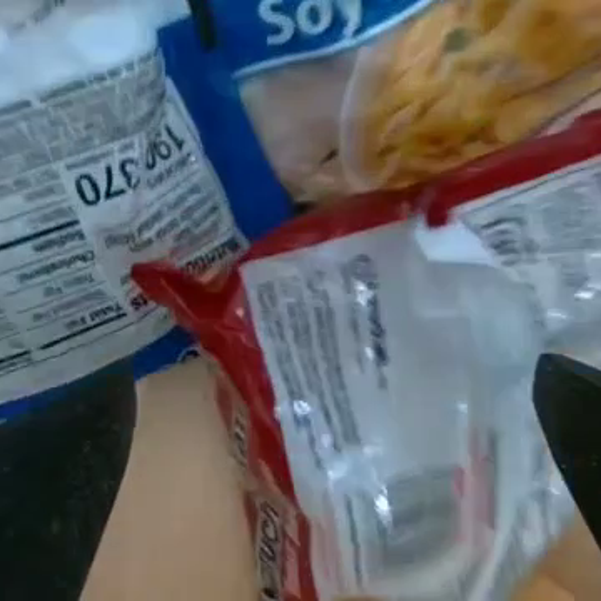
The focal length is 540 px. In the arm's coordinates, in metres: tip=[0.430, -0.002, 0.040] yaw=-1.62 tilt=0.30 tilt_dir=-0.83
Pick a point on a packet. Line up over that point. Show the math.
Packet: pixel (386, 314)
Going straight down, the gripper lands at: (286, 345)
Offset right in the picture ≈ 0.011 m
Offset up in the picture ≈ 0.016 m
Picture right, in the arm's axes = (cos(yaw), sin(yaw)) = (cos(-1.62), sin(-1.62)) = (-0.049, -0.999)
Picture up, in the arm's axes = (-sin(yaw), cos(yaw)) = (0.999, -0.049)
Move = offset right × picture right + offset up × picture up = 0.011 × (-0.049, -0.999) + 0.016 × (0.999, -0.049) = (0.015, -0.012) m
New position = tip + move = (0.430, -0.002) + (0.015, -0.012) = (0.445, -0.014) m
Distance to move = √(0.015² + (-0.012)²) = 0.019 m
Already lined up (within 0.02 m)? 0.019 < 0.02, so yes
